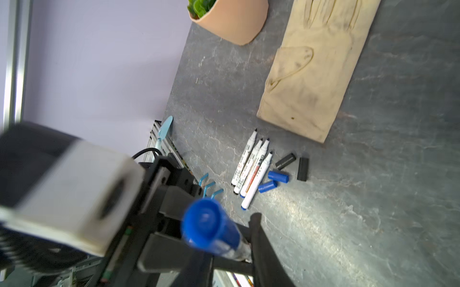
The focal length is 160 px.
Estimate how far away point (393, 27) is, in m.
0.20
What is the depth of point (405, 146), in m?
0.18
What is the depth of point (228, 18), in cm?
29.4
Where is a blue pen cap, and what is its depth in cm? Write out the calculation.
Pixel: (281, 177)
Endpoints: (268, 174), (288, 179)
Size in the image = √((288 - 268)² + (179 - 174)²) = 21 px
True size ≈ 3.5 cm
Distance from the camera = focal length · true size / size in the image = 160 · 3.5 / 21 = 26.7 cm
